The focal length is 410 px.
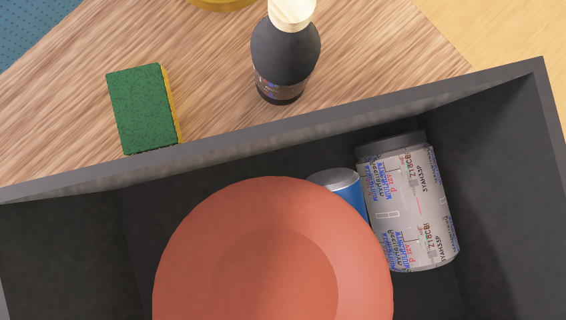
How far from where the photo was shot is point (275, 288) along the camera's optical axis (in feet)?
1.126

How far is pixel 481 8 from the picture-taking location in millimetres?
1311

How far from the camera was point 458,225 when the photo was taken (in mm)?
442

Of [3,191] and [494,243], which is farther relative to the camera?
[494,243]

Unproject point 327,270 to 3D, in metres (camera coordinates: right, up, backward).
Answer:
(0.037, -0.092, -0.342)

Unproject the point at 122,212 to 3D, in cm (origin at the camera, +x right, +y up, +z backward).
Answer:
(-18.5, -6.0, -47.1)

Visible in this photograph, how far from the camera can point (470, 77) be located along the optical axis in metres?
0.268

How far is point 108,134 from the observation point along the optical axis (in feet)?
1.560

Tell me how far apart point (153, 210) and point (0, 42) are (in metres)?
0.321

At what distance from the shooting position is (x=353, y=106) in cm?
26.5

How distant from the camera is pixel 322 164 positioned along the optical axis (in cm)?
48.1

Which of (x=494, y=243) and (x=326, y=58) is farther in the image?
(x=326, y=58)

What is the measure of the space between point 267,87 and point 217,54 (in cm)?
11.9

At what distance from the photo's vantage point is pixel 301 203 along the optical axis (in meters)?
0.354

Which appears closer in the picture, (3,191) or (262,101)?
(3,191)

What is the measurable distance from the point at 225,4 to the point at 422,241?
1.076 ft

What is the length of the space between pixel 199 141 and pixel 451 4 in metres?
1.297
